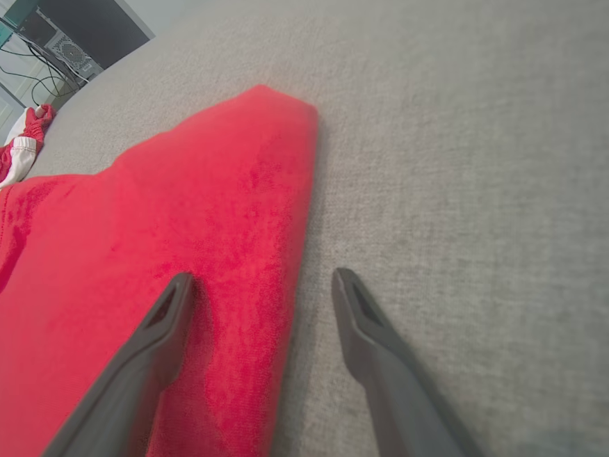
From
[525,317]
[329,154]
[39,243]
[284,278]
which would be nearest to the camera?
[525,317]

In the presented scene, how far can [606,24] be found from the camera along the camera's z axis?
0.313 feet

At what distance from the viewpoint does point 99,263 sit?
12.5 cm

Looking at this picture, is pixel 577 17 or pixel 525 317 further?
pixel 577 17

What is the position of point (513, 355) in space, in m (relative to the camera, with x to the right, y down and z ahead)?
(0.041, 0.025, 0.073)

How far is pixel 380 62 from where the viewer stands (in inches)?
5.16

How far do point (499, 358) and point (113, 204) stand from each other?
14.0 centimetres

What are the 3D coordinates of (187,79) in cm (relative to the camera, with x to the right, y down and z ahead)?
(-7.8, -10.0, 21.9)

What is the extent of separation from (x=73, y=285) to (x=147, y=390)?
86 millimetres

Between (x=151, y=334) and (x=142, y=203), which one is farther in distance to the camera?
(x=142, y=203)

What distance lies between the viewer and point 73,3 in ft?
3.07

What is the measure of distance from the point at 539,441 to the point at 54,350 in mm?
144

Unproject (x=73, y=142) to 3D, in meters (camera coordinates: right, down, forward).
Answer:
(-0.223, -0.084, 0.303)

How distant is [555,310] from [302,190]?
66mm

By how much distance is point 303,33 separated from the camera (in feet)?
0.56

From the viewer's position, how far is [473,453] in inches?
2.36

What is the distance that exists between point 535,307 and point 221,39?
0.762 ft

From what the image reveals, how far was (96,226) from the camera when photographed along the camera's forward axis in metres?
0.14

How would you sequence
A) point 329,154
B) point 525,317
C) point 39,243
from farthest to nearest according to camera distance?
point 39,243, point 329,154, point 525,317

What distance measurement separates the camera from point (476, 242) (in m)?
0.08

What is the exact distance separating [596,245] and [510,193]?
19 mm

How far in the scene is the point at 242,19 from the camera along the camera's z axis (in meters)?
0.22

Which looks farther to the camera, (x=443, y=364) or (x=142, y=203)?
(x=142, y=203)
